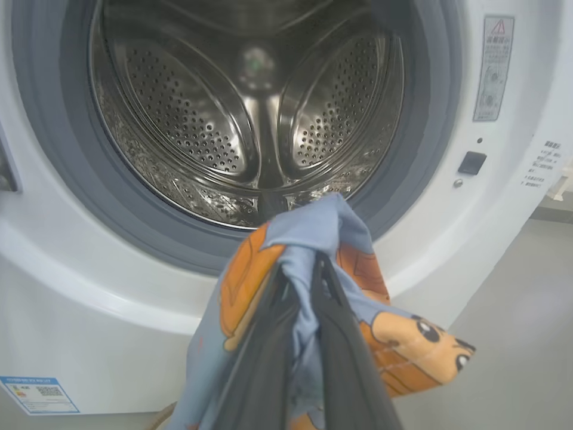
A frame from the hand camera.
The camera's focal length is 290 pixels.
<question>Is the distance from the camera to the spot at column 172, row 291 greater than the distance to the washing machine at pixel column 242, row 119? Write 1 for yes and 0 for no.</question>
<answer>0</answer>
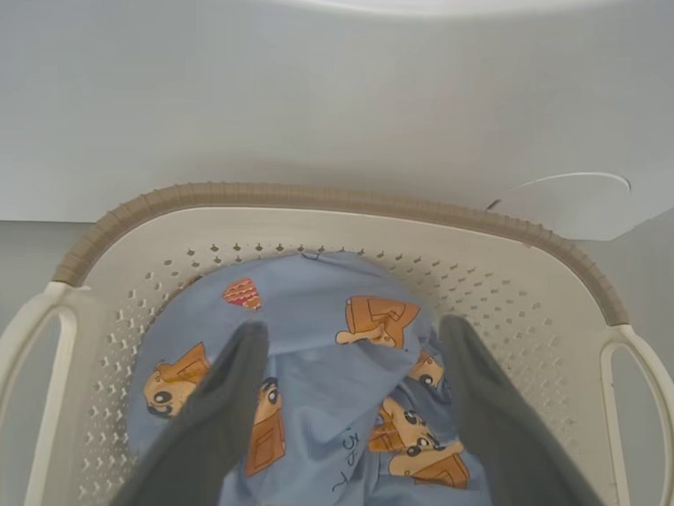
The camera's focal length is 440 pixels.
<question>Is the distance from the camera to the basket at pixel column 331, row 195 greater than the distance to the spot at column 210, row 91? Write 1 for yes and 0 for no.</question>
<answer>1</answer>
